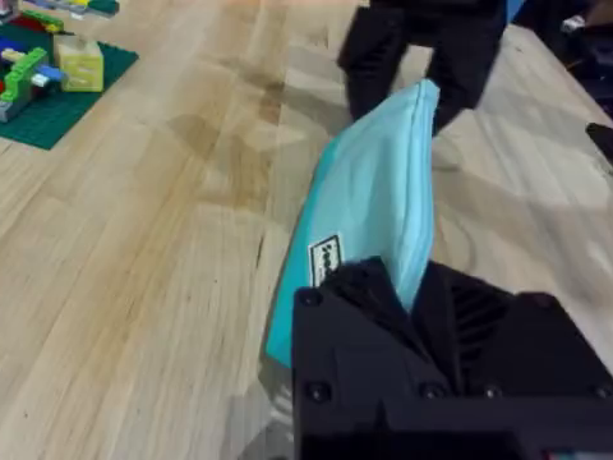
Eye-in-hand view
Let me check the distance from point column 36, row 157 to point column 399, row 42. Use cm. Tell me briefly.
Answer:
Estimated: 26.3 cm.
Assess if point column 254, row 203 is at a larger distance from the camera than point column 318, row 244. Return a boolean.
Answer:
True
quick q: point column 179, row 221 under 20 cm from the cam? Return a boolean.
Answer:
False
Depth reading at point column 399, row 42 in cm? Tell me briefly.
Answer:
It's 34.6 cm away.
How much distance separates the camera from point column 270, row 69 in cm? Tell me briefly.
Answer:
The depth is 47.4 cm.
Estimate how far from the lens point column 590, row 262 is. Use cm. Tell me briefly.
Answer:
Its depth is about 38.5 cm.
